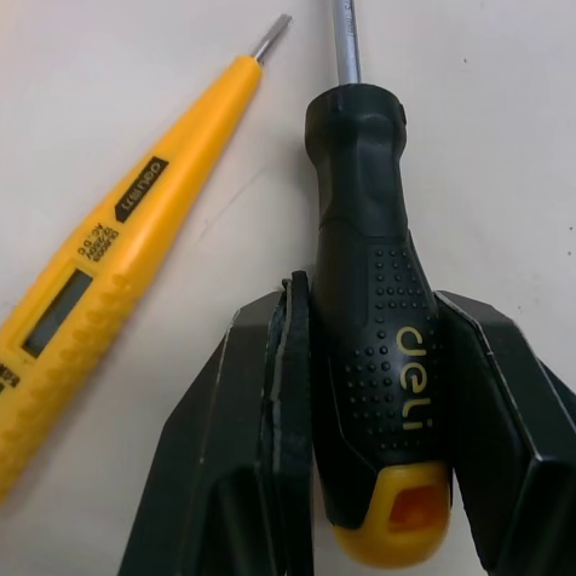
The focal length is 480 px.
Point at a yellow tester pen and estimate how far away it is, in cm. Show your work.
Location: (92, 263)
Opposite edges: (55, 254), (134, 308)
Apparent span = √((134 - 55)² + (308 - 254)²) = 96 px
Real span ≈ 1.9 cm
Depth = focal length × real span / apparent span = 480 × 1.9 / 96 = 9.5 cm
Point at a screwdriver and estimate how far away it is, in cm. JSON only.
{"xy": [369, 310], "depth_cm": 8.0}
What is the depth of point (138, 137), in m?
0.113
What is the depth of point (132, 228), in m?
0.098
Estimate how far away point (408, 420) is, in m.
0.074
